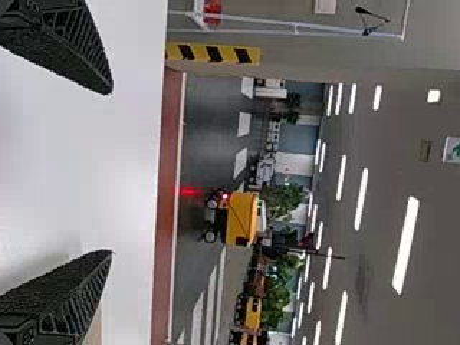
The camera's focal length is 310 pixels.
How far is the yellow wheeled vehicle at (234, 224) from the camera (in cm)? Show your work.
Physical size ≈ 77.8 cm
Edges: (233, 245), (237, 191)
Apparent size = √((237 - 233)² + (245 - 191)²) = 54 px
Depth = focal length × physical size / apparent size = 310 × 77.8 / 54 = 446.6 cm
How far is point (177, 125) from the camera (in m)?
3.122
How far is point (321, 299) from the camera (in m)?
8.833
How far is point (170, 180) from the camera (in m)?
3.133
